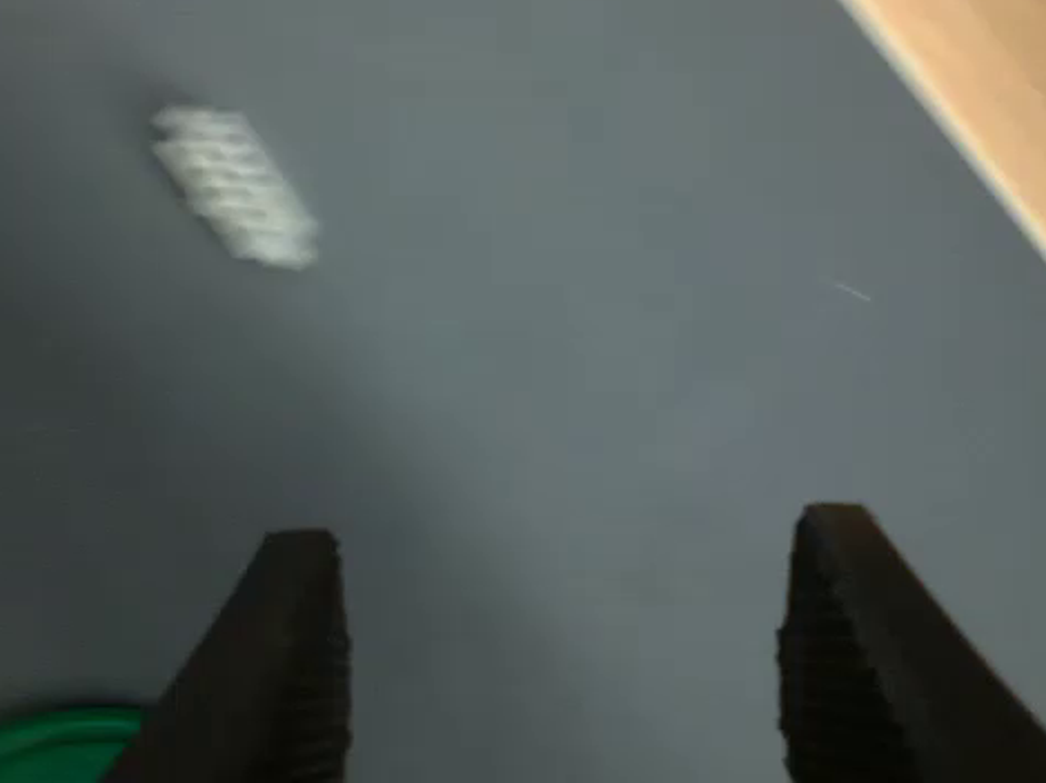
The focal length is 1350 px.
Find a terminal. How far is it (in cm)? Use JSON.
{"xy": [237, 185], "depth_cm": 24.4}
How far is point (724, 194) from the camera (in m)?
0.266
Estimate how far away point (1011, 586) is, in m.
0.286
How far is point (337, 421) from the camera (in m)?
0.252
